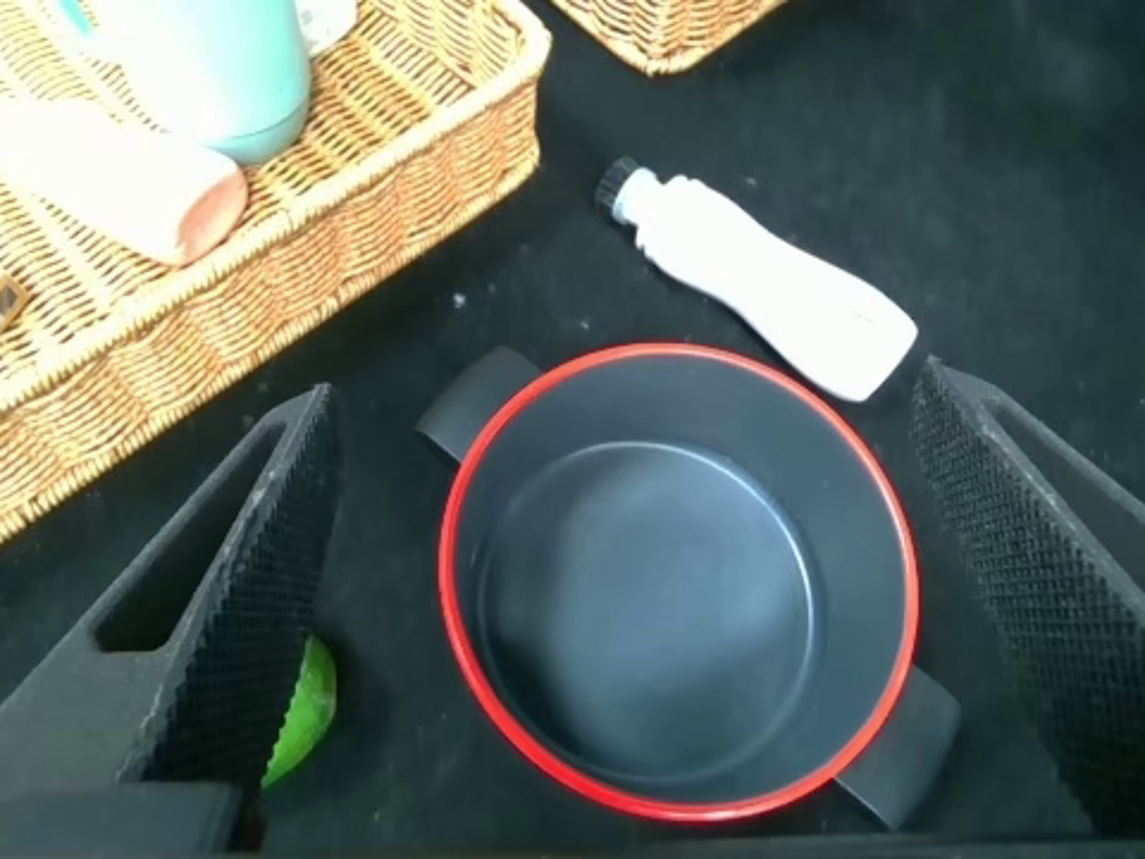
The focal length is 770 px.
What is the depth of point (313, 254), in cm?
30.1
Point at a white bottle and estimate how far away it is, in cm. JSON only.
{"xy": [821, 313], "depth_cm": 31.5}
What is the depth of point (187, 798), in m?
0.06
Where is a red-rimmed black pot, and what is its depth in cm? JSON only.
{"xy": [678, 576], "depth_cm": 29.9}
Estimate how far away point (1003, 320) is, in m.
0.36
